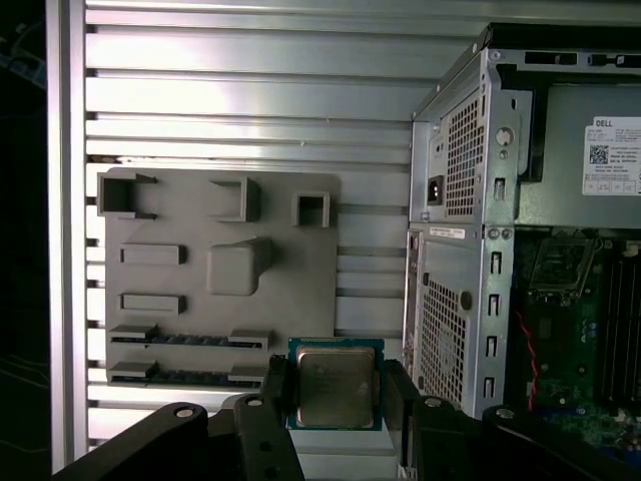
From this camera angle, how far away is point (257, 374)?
1.183 ft

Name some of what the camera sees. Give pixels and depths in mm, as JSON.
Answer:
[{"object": "cpu", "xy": [335, 385], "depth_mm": 151}, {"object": "grey fixture plate", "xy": [221, 261], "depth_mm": 232}, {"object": "white printed label", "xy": [611, 154], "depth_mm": 215}]

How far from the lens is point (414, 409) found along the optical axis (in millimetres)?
109

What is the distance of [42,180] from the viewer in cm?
120.1

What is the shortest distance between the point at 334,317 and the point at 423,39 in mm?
270

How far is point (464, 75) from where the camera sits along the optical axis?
0.240 meters

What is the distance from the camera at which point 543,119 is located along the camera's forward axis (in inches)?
7.95

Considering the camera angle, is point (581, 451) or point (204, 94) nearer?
point (581, 451)

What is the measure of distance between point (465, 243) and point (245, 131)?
235mm

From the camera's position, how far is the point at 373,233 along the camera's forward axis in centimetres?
37.6

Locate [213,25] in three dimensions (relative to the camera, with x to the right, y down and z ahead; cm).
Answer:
(-9.7, -20.6, 36.4)

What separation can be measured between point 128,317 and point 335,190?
0.229m

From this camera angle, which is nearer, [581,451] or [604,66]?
[581,451]

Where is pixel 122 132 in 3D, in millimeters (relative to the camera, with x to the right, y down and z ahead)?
(-185, -109, 372)

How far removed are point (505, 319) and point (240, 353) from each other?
249mm

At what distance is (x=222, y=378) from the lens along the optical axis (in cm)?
37.0

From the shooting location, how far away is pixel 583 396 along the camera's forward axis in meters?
0.370
